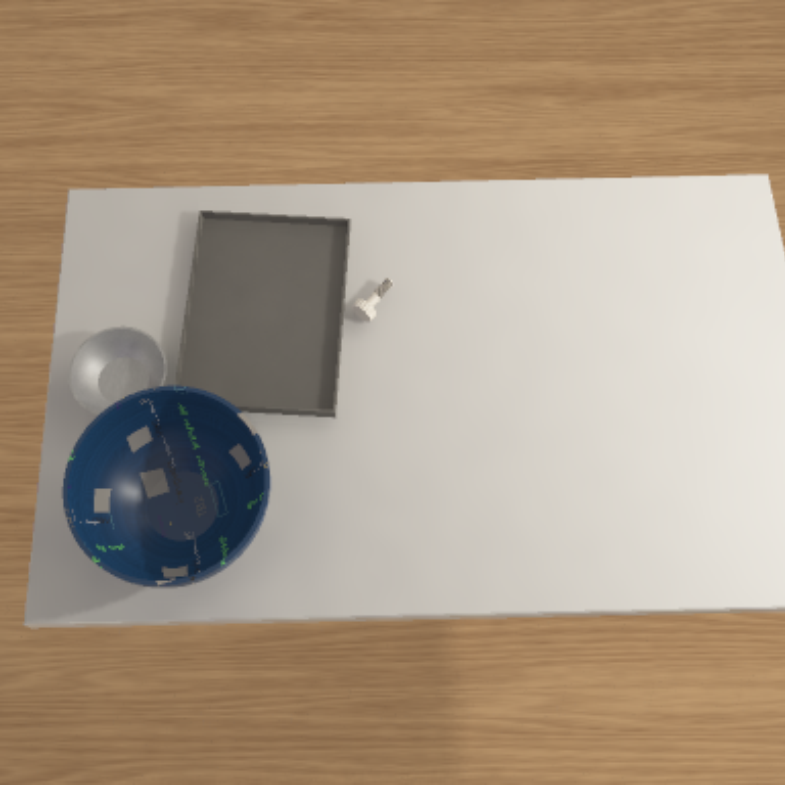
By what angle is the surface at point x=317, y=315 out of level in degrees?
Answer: 0°
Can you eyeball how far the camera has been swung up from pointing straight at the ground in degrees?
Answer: 21°
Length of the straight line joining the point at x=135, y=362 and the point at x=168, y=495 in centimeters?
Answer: 17 cm
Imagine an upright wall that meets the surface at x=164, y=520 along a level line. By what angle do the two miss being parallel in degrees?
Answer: 89°
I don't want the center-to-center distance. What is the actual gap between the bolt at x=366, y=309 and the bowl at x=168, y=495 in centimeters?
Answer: 21 cm
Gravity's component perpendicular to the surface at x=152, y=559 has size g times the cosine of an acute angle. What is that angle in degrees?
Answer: 44°
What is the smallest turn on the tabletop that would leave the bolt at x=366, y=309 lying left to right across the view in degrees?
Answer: 52°
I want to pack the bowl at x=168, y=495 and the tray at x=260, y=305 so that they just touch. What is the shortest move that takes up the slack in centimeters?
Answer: 4 cm
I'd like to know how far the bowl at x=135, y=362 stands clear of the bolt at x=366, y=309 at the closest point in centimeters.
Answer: 23 cm
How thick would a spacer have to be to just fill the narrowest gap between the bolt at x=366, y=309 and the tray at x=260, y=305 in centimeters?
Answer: 1 cm
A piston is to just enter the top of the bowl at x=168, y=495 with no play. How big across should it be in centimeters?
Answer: 20 cm
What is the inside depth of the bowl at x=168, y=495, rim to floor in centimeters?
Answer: 10 cm
